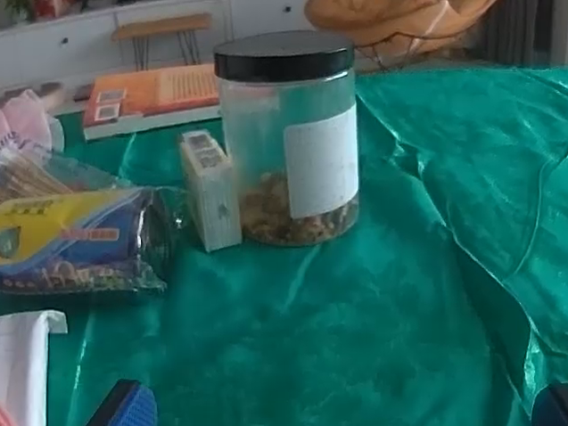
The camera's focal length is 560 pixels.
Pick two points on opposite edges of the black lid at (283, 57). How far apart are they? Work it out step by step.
Physical size ≈ 6.1 cm
Edge pixels: (214, 61), (353, 53)
Size in pixels = √((353 − 214)² + (61 − 53)²) = 139 px
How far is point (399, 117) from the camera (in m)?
0.409
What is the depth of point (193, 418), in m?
0.168
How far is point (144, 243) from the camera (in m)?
0.209
